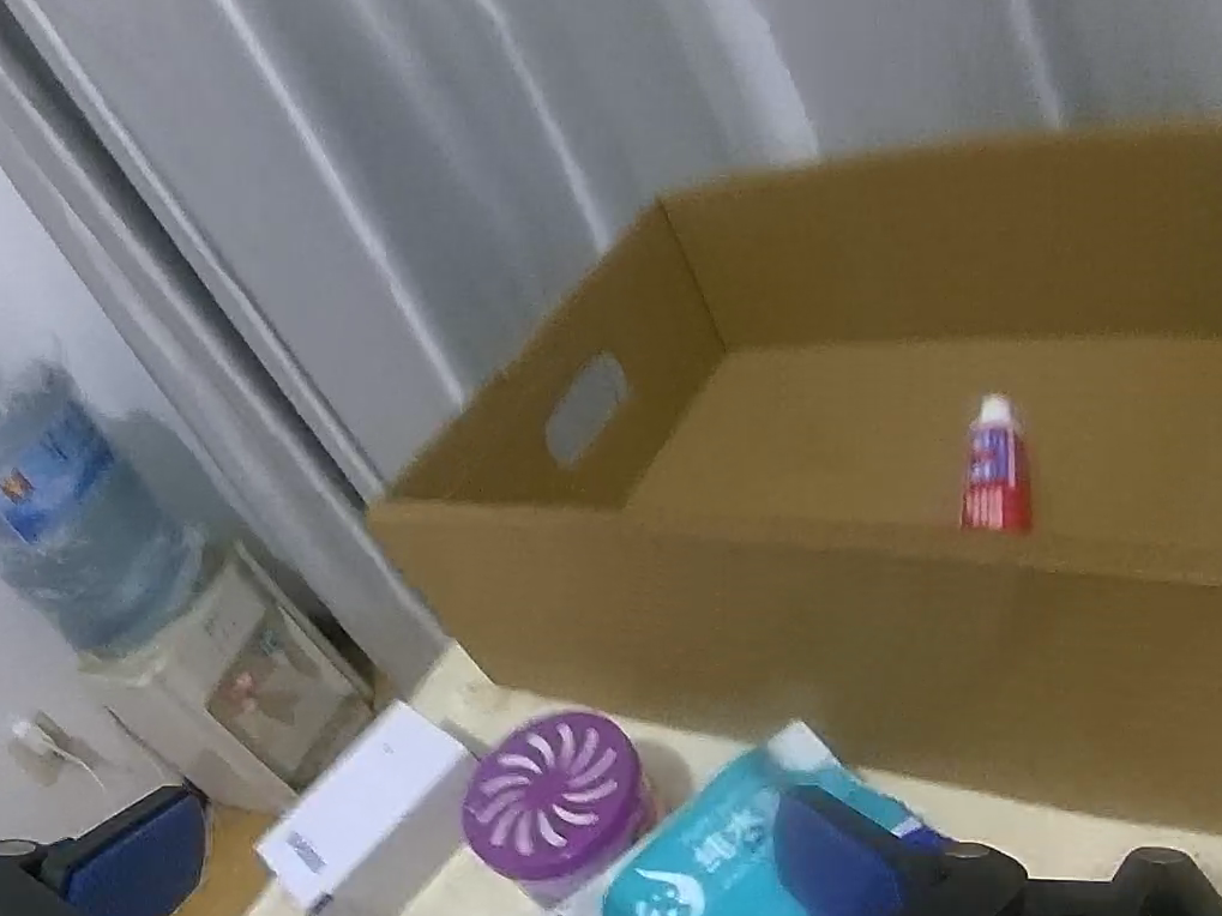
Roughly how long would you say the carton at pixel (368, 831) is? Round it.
4 in.
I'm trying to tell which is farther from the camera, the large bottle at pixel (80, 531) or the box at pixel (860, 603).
The large bottle.
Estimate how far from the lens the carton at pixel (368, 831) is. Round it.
14 in.
